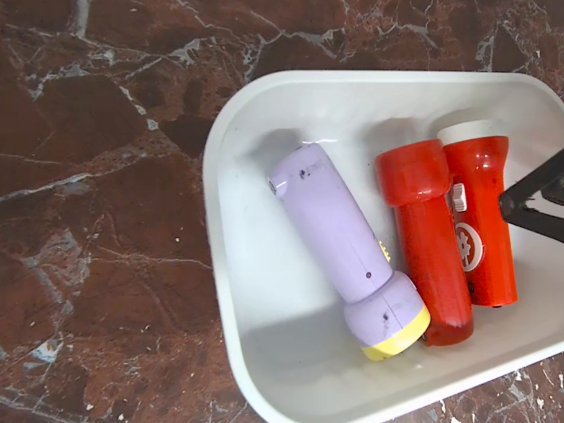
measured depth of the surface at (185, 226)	24.8 centimetres
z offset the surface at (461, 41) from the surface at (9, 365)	10.0 centimetres
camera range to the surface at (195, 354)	24.0 centimetres
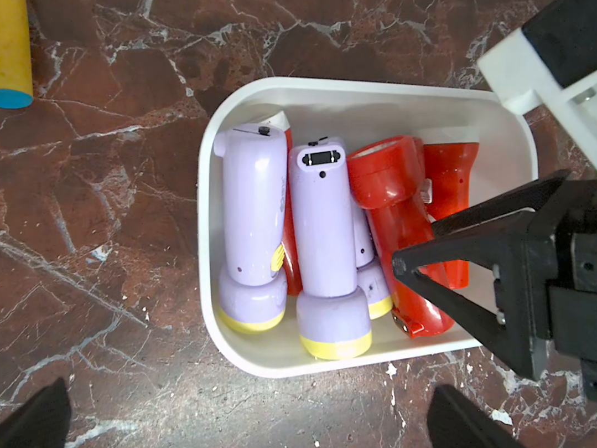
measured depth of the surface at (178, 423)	26.8 centimetres
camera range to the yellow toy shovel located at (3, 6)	18.1 centimetres
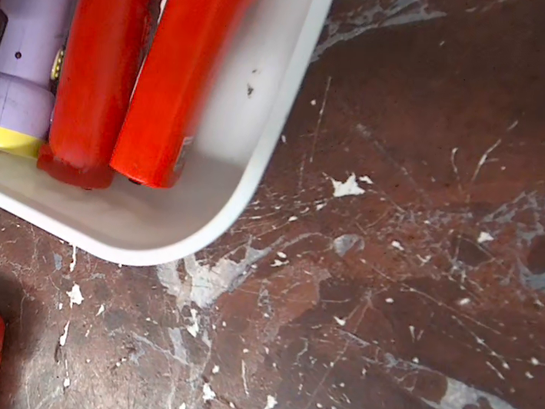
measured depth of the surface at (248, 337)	25.9 centimetres
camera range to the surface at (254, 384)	25.9 centimetres
